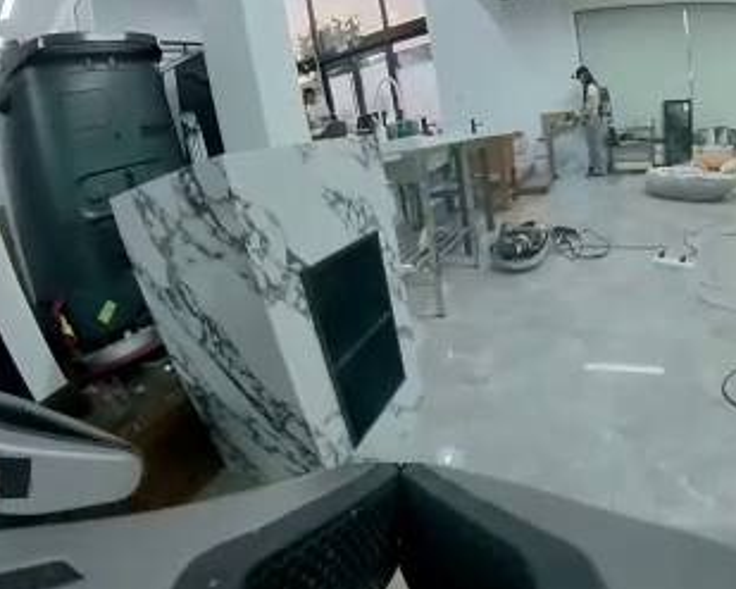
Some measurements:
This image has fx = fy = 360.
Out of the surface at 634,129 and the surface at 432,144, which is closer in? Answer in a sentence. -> The surface at 432,144 is in front.
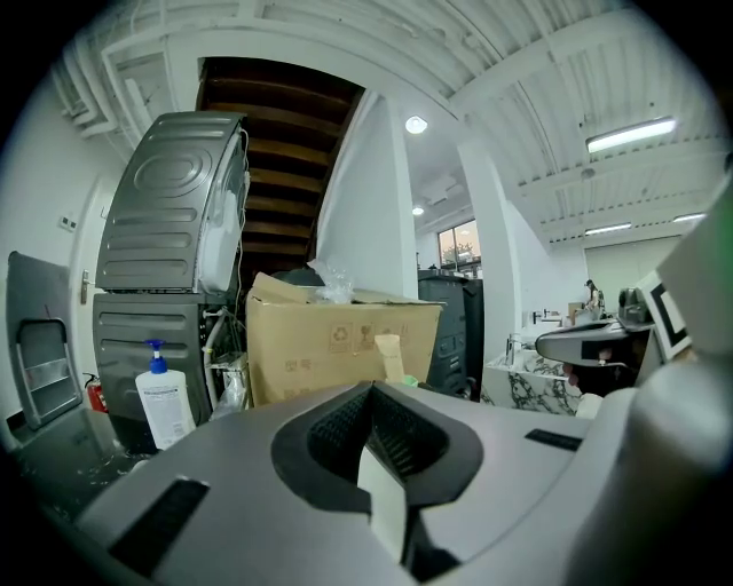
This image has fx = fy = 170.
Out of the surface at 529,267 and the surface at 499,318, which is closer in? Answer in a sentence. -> The surface at 499,318 is in front.
